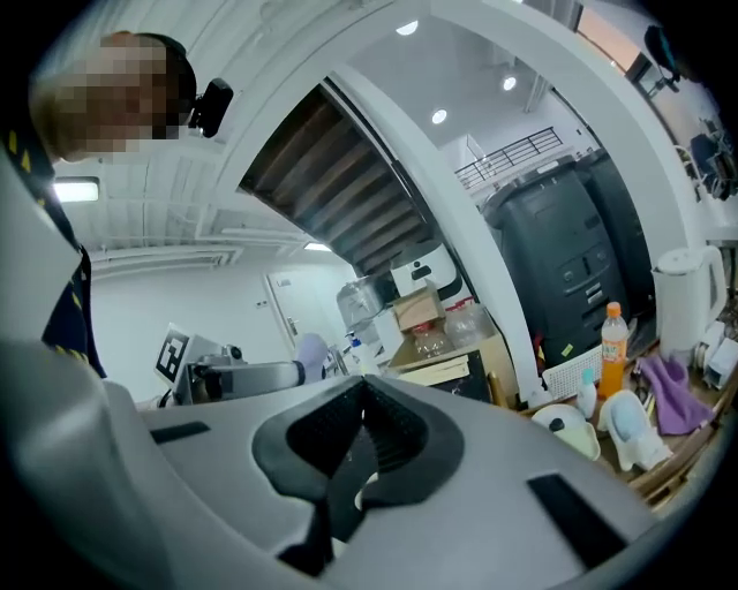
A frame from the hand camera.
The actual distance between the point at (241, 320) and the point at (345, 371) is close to 2.39 m.
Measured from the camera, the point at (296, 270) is 3.45 m away.
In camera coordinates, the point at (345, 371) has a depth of 0.65 m.
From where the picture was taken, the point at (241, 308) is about 2.31 m away.
